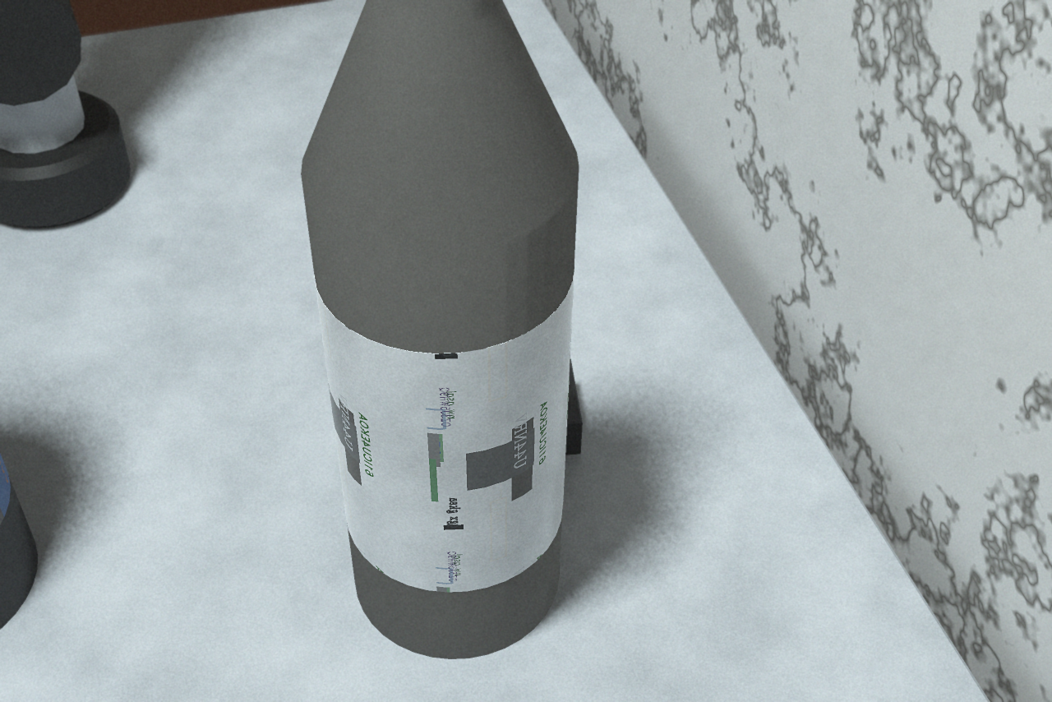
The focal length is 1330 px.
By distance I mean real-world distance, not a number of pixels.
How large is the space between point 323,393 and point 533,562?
0.152 meters

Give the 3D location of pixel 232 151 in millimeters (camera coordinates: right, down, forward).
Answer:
(-151, -102, 681)

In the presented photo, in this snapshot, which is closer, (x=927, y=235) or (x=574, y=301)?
(x=927, y=235)

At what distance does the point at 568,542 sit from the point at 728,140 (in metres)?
0.217

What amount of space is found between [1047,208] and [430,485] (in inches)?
7.99

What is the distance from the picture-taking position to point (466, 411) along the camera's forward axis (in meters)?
0.378

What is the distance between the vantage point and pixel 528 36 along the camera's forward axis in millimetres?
765

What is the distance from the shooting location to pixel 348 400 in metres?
0.393

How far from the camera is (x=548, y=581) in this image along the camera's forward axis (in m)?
0.467

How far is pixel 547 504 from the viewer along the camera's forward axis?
17.07 inches

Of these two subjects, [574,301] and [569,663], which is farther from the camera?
[574,301]

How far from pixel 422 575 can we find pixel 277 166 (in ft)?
1.003

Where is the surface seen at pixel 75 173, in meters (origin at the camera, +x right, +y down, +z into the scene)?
(-0.210, -0.083, 0.618)

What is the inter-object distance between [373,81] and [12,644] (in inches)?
10.40

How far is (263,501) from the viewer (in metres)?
0.516

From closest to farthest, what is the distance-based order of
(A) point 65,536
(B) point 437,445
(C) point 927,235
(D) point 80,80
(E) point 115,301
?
1. (B) point 437,445
2. (C) point 927,235
3. (A) point 65,536
4. (E) point 115,301
5. (D) point 80,80

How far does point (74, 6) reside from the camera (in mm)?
1965

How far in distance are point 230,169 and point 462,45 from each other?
37.5 cm

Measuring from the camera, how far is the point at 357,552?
45.4 cm

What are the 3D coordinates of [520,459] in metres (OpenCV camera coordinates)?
(-0.002, 0.033, 0.403)

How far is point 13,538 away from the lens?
0.467m

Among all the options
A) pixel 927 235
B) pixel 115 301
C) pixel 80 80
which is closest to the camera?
pixel 927 235

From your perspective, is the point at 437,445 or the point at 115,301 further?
the point at 115,301
